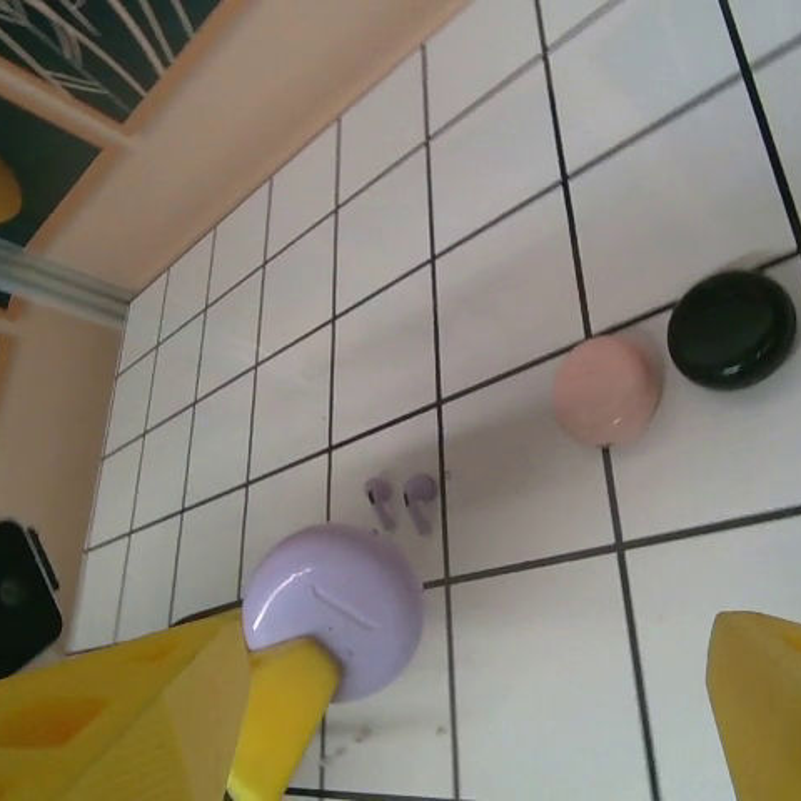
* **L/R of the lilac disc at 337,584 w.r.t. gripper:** left
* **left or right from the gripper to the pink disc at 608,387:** right
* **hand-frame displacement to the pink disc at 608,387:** right by 6.0cm; down by 4.6cm; forward by 18.8cm
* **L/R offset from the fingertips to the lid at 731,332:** right by 10.0cm
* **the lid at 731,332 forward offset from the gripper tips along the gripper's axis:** 17.0cm
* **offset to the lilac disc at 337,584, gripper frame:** left by 3.4cm; down by 4.4cm; forward by 6.4cm
